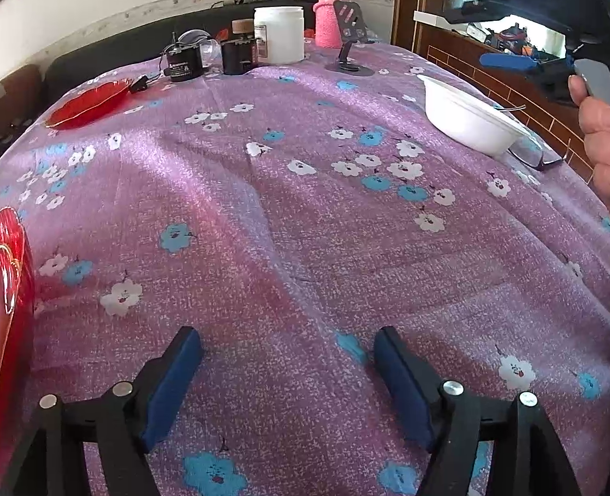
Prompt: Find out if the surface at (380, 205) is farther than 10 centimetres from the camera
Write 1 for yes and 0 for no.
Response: 1

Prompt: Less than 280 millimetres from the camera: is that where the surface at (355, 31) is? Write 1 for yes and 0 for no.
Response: 0

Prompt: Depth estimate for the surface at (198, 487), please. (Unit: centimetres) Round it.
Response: 7 centimetres.

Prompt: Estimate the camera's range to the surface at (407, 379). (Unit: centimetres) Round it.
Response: 8 centimetres.

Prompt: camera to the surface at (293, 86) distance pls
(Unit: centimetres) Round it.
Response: 32 centimetres.

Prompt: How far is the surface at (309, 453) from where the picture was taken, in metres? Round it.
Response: 0.09 metres.

